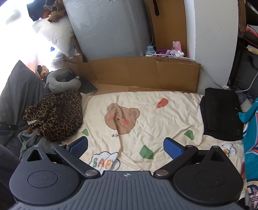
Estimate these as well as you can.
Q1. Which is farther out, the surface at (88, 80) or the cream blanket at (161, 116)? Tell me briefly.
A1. That's the surface at (88, 80).

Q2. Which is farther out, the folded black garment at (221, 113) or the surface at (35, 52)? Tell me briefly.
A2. That's the surface at (35, 52).

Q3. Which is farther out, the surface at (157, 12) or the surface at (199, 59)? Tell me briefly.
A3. That's the surface at (157, 12).

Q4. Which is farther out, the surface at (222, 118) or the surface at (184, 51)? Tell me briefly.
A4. That's the surface at (184, 51).

